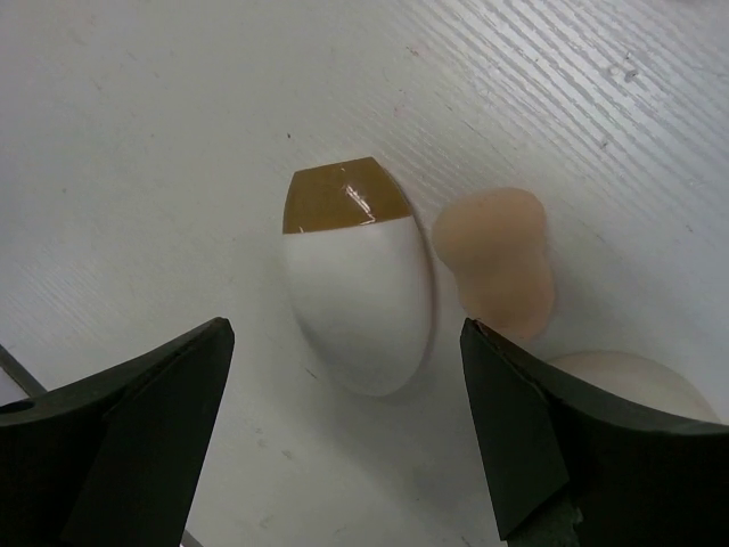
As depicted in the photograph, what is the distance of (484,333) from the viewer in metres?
0.13

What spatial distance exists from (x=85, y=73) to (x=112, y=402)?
212 millimetres

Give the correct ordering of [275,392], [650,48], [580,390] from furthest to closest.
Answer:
1. [275,392]
2. [650,48]
3. [580,390]

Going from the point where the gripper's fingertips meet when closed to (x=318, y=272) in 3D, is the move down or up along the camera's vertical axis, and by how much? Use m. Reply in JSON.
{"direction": "up", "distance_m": 0.020}

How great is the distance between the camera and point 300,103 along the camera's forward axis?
189mm

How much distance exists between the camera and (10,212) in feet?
0.87

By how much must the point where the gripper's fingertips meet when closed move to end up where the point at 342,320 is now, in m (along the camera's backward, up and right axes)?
(-0.034, 0.000, -0.003)

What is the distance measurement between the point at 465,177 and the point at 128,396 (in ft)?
0.45

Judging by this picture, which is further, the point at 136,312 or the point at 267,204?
the point at 136,312

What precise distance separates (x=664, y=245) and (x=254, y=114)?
0.564 feet

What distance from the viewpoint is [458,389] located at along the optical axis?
0.20 m

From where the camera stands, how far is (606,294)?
0.548 feet

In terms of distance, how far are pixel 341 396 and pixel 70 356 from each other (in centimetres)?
18.6

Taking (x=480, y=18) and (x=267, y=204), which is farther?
(x=267, y=204)

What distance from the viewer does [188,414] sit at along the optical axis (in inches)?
4.49

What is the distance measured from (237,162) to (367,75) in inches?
2.82

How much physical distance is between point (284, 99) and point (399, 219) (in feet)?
0.25

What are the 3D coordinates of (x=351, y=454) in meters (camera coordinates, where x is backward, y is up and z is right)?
(-0.225, -0.088, -0.007)

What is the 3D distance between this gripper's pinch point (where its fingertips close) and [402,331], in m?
0.04

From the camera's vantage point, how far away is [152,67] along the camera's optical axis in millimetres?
209

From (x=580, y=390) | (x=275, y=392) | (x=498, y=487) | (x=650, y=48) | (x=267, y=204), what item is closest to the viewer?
(x=580, y=390)

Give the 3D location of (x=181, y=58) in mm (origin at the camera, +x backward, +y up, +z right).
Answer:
(-202, 102, -84)

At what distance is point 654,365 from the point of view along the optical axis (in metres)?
0.17

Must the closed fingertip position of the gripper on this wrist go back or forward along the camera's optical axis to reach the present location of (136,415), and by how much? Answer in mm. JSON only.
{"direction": "back", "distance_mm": 62}

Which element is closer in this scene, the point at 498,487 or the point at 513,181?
the point at 498,487

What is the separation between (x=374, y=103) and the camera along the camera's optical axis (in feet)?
0.59

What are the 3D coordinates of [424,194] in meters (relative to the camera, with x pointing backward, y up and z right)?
(-0.181, 0.035, 0.024)
